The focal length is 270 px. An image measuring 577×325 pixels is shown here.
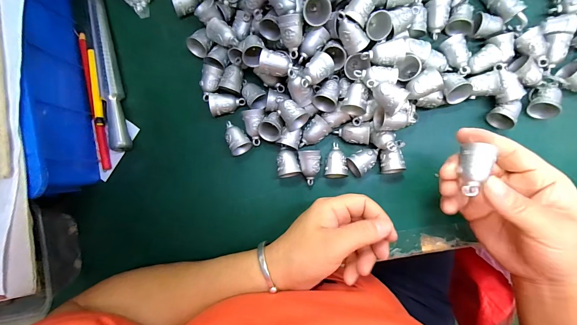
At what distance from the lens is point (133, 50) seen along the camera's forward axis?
320mm

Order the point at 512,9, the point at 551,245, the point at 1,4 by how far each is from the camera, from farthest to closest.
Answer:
the point at 512,9, the point at 1,4, the point at 551,245

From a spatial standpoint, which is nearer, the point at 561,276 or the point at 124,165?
the point at 561,276

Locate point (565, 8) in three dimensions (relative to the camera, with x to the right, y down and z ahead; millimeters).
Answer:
(282, -156, 278)

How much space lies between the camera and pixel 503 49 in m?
0.275

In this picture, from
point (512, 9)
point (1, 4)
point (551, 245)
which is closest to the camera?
point (551, 245)

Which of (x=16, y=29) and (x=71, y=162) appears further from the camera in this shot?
(x=71, y=162)

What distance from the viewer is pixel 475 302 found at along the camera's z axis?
0.452 metres

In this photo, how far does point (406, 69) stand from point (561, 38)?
15.3 cm

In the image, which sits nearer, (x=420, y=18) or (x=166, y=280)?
(x=166, y=280)

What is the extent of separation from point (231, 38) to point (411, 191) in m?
0.249

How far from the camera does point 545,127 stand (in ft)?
0.925

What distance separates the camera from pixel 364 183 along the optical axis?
11.62 inches

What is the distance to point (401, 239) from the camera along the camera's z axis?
0.289 metres

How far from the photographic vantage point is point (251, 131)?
0.954 feet

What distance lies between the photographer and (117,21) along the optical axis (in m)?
0.319

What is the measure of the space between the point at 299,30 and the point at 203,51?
11.2 cm

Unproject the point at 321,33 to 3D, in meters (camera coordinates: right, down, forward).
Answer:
(0.032, -0.123, 0.261)

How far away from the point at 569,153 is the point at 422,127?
0.488 feet

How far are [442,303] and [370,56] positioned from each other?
361mm

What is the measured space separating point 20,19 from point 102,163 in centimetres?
14.5

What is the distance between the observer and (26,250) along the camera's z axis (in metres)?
0.220

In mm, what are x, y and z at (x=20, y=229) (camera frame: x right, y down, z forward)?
(-220, 55, 224)
